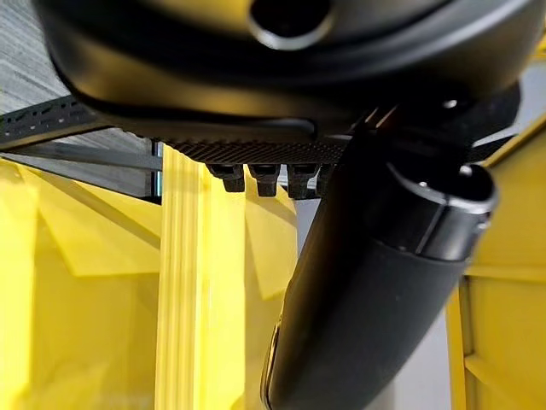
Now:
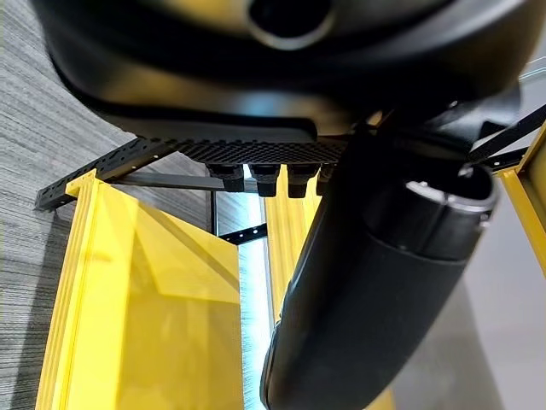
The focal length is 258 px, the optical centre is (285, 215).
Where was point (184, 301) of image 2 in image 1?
[104, 279]
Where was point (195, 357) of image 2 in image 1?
[117, 330]
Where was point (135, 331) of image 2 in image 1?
[43, 319]
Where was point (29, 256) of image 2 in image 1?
out of view
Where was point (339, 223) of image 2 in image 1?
on the gripper
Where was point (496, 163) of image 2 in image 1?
hidden
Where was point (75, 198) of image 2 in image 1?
out of view
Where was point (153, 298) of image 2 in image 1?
[65, 282]
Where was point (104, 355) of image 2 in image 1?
[8, 346]
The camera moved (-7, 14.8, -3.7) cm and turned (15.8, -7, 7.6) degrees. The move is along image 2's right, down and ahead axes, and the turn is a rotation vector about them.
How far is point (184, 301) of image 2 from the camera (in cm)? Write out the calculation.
In image 1: (104, 279)
Lens distortion: small
Without the rotation = (104, 279) rotated by (-15.8, 7, -7.6) degrees = (144, 377)
Disparity in y = 377 - 301 = 76 px
Pixels from centre = 377 - 215 = 162 px
Depth = (focal length * move down - pixels from centre * move ahead) / disparity = (258 * 14.8 - 162 * (-3.7)) / 76 = (3818.4 - (-599.4)) / 76 = 4417.8 / 76 = 58.1 cm
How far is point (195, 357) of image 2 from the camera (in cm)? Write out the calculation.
In image 1: (117, 330)
Lens distortion: small
Without the rotation = (117, 330) rotated by (-15.8, 7, -7.6) degrees = (155, 440)
Disparity in y = 440 - 357 = 83 px
Pixels from centre = 440 - 215 = 225 px
Depth = (focal length * move down - pixels from centre * move ahead) / disparity = (258 * 14.8 - 225 * (-3.7)) / 83 = (3818.4 - (-832.5)) / 83 = 4650.9 / 83 = 56.0 cm
